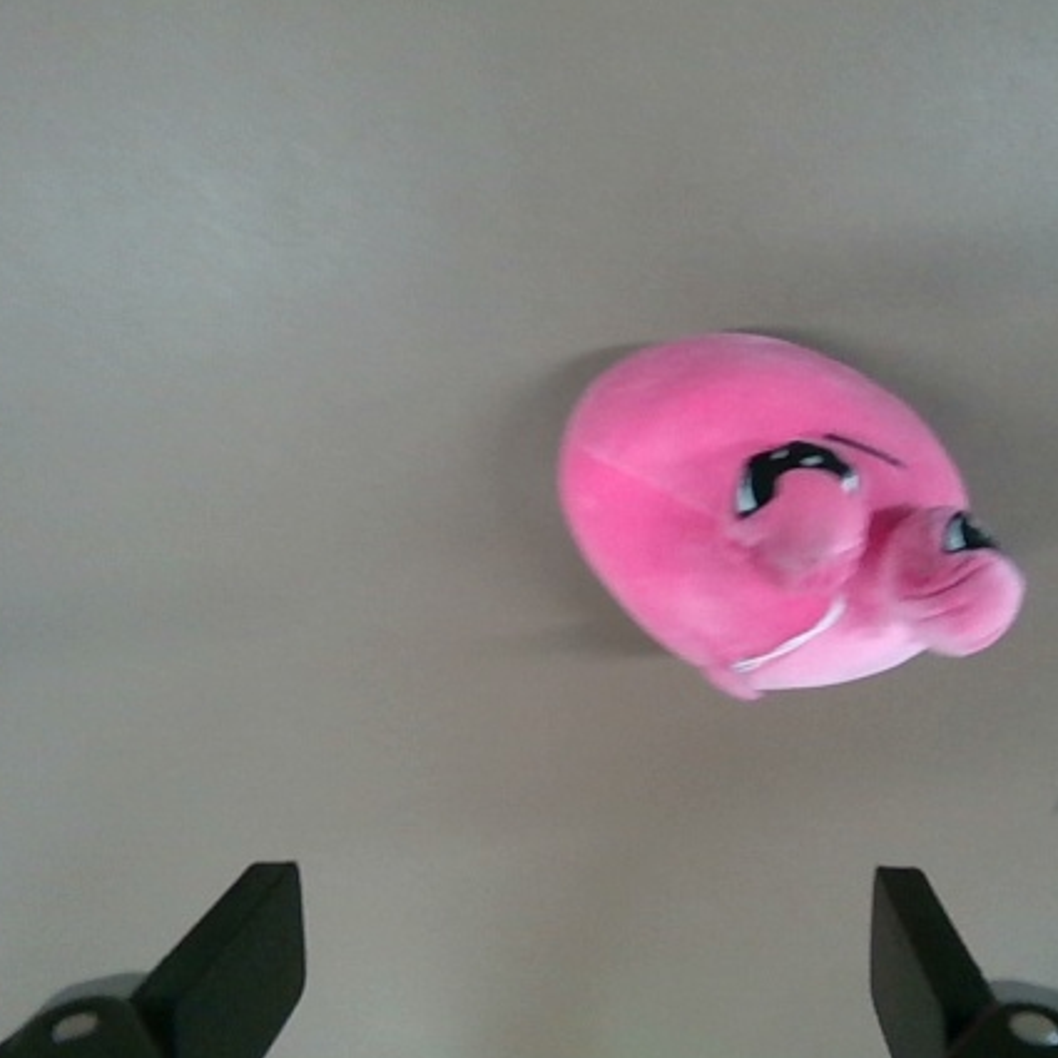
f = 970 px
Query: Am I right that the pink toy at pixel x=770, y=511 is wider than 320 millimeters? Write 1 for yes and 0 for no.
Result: 0
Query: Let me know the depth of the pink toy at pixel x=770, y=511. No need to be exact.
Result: Depth: 33 centimeters.
